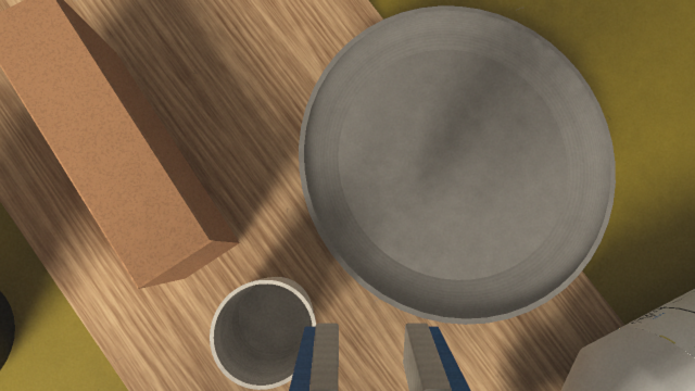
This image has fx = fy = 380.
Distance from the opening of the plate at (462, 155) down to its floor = 0.009 m
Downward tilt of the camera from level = 80°
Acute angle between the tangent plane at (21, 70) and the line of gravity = 90°
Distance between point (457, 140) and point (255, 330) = 0.136 m
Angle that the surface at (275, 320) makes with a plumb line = 90°
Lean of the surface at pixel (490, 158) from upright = 90°
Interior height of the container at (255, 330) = 0.037 m
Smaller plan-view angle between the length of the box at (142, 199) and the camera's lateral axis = 56°
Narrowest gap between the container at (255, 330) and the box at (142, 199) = 0.018 m
